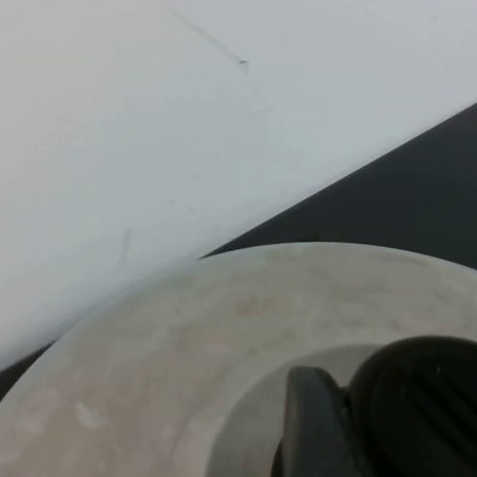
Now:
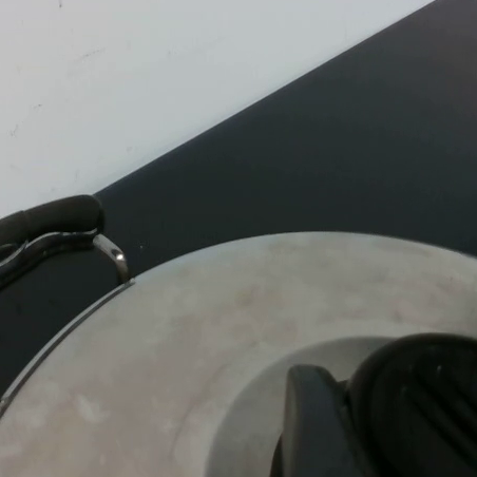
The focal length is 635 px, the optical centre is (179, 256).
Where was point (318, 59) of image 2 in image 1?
[446, 114]
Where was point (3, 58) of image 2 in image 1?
[191, 121]
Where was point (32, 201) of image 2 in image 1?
[197, 238]
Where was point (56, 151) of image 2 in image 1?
[220, 196]
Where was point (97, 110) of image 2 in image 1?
[256, 161]
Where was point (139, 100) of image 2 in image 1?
[290, 153]
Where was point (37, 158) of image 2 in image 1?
[205, 202]
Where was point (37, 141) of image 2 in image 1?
[207, 188]
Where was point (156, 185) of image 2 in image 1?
[300, 226]
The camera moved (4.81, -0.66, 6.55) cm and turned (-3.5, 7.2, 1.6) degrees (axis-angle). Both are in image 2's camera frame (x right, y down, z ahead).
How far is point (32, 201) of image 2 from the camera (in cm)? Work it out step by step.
Match in image 1: (197, 238)
Lens distortion: small
With the camera's turn undone = (197, 238) rotated by (3.5, -7.2, -1.6) degrees = (116, 199)
Disparity in x = 116 − 32 = 84 px
Pixels from centre = 116 − 179 = -63 px
Depth = (focal length × move right − pixels from centre × move ahead) / disparity = (635 × 4.81 − (-63) × 6.55) / 84 = (3054.35 − (-412.65)) / 84 = 3467 / 84 = 41.3 cm
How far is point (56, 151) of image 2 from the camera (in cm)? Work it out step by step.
Match in image 1: (220, 196)
Lens distortion: small
With the camera's turn undone = (220, 196) rotated by (3.5, -7.2, -1.6) degrees = (138, 157)
Disparity in x = 138 − 56 = 82 px
Pixels from centre = 138 − 179 = -41 px
Depth = (focal length × move right − pixels from centre × move ahead) / disparity = (635 × 4.81 − (-41) × 6.55) / 82 = (3054.35 − (-268.55)) / 82 = 3322.9 / 82 = 40.5 cm
